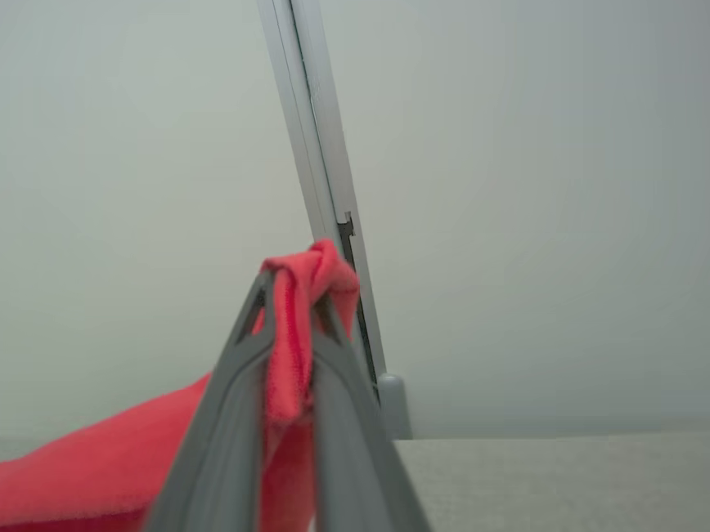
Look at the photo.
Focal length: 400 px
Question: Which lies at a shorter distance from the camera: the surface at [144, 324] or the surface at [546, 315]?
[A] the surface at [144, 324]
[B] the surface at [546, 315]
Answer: [B] the surface at [546, 315]

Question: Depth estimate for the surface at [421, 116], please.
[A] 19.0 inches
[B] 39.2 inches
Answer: [A] 19.0 inches

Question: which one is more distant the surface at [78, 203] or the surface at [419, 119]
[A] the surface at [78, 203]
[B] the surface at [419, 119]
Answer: [A] the surface at [78, 203]

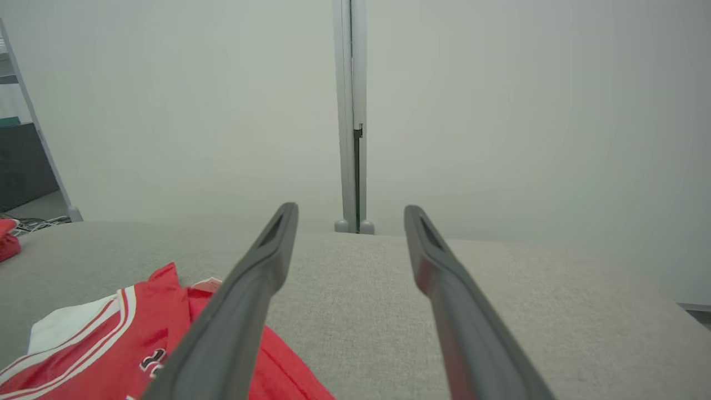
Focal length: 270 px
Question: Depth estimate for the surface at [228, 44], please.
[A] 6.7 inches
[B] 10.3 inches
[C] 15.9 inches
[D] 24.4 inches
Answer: [D] 24.4 inches

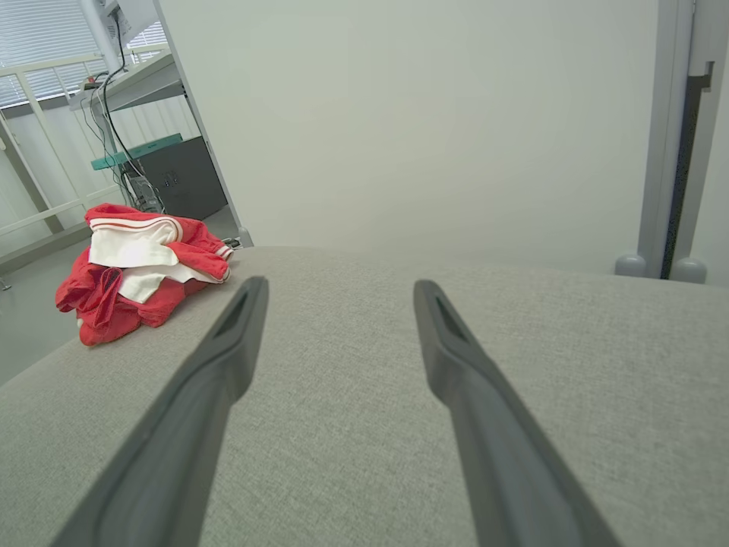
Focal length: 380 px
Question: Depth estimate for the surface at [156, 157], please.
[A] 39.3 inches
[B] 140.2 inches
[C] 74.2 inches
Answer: [C] 74.2 inches

